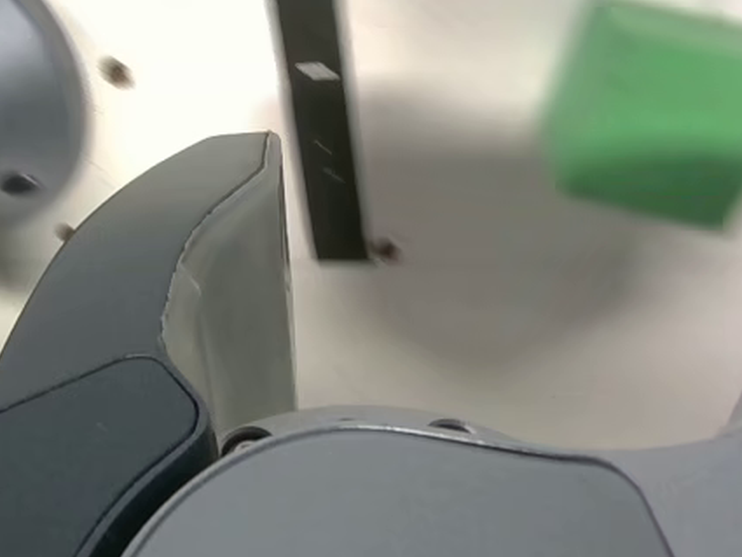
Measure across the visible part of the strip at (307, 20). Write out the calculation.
Real size ~ 1.6 cm
Opposite edges: (279, 25), (336, 16)
Size in pixels = sqrt((336 - 279)**2 + (25 - 16)**2) = 58 px
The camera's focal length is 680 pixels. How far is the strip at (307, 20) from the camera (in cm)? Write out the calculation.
Distance from the camera = focal length * real size / size in pixels = 680 * 1.6 / 58 = 18.8 cm
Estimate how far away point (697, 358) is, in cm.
22.2
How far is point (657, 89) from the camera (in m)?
0.14
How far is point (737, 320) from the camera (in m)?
0.21
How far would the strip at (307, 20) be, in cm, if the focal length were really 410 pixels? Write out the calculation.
Distance from the camera = focal length * real size / size in pixels = 410 * 1.6 / 58 = 11.3 cm
